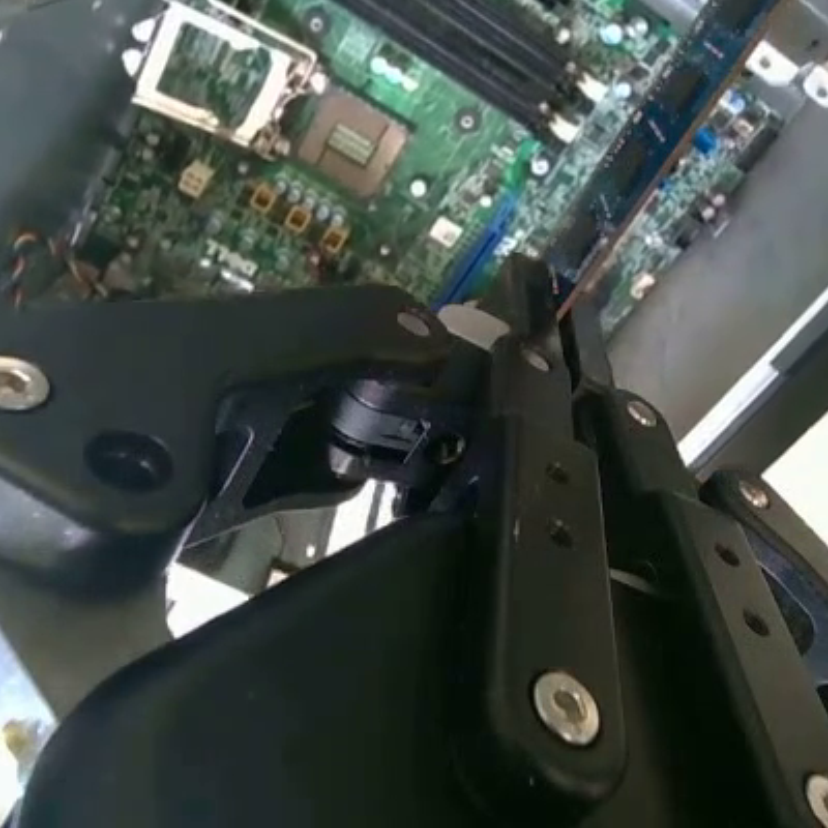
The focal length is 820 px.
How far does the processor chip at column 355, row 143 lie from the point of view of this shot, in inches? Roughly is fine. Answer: 15
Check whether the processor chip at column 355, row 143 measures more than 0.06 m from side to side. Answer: No
